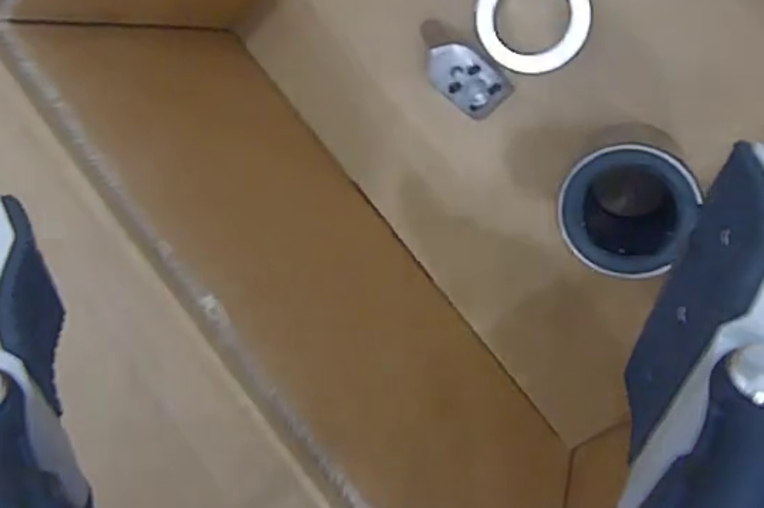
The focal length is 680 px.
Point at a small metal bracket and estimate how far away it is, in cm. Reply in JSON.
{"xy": [466, 77], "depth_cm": 31.4}
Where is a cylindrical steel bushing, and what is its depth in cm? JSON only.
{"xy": [625, 212], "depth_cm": 31.0}
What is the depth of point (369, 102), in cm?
35.0
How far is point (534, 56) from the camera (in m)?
0.306
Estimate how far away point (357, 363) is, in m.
0.263
